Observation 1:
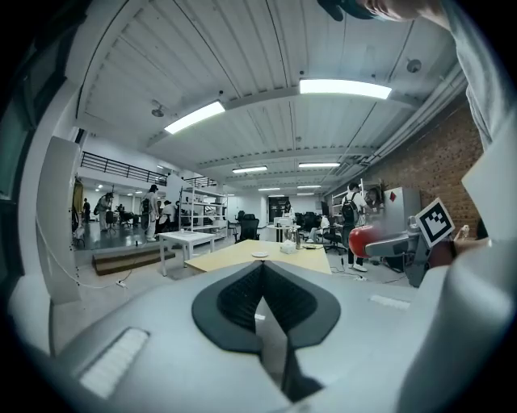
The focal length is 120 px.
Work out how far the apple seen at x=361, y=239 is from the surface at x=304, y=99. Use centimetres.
Roughly 219 centimeters in a straight line.
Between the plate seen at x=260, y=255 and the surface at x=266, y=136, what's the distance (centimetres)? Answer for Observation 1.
Roughly 252 centimeters in a straight line.
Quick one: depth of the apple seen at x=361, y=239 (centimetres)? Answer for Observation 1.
Depth: 21 centimeters.
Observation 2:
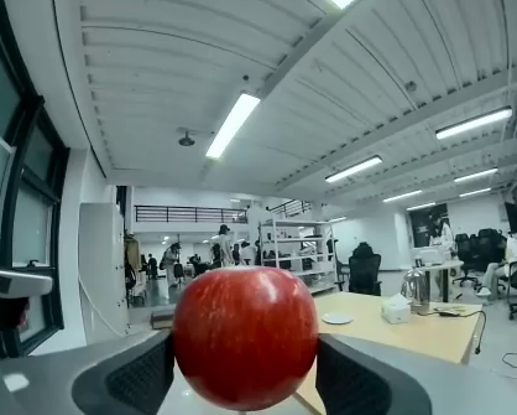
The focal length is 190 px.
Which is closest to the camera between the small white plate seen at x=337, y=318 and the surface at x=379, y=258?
That would be the small white plate seen at x=337, y=318.
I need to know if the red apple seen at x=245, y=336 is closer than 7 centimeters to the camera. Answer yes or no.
Yes
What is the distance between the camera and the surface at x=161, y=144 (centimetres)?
The surface at x=161, y=144 sits about 264 centimeters away.
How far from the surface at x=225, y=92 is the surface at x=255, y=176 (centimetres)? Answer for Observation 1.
I get 381 centimeters.
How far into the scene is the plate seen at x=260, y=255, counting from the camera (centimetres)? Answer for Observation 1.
The depth is 101 centimeters.
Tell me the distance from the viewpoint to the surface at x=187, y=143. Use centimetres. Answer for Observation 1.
I'd say 264 centimeters.
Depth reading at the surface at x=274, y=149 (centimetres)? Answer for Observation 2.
Approximately 321 centimeters.
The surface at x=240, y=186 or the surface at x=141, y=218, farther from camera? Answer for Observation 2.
The surface at x=141, y=218 is farther.
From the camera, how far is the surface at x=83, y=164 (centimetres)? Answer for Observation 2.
180 centimeters, roughly.
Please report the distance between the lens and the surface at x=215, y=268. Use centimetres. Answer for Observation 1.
It's 74 centimeters away.
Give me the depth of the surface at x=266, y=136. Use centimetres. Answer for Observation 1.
The depth is 254 centimeters.
